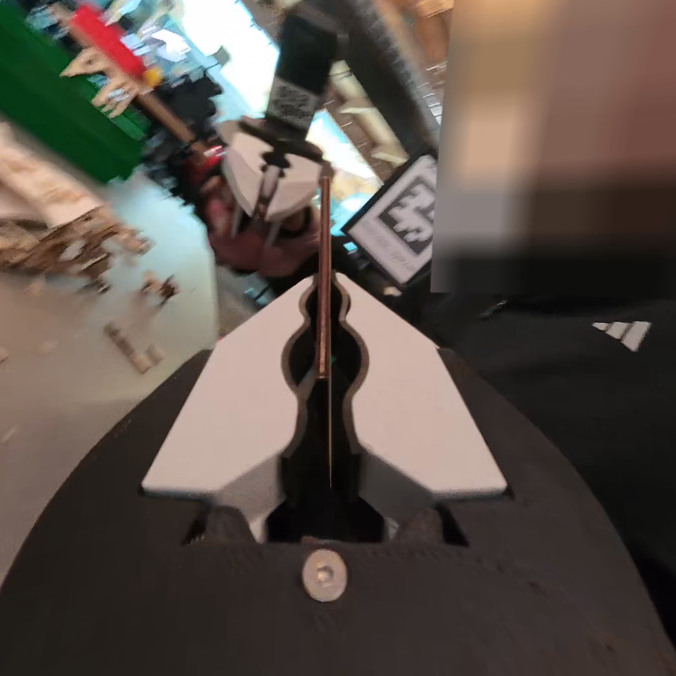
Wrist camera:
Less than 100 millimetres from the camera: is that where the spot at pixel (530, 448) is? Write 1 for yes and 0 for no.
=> 1
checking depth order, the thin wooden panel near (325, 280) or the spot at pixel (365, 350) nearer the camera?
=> the spot at pixel (365, 350)
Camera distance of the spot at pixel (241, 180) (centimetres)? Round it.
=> 20 centimetres
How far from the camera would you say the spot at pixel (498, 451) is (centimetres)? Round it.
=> 7 centimetres
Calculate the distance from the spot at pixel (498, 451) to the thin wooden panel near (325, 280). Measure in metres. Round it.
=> 0.07 metres
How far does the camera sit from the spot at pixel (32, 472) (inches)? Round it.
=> 8 inches
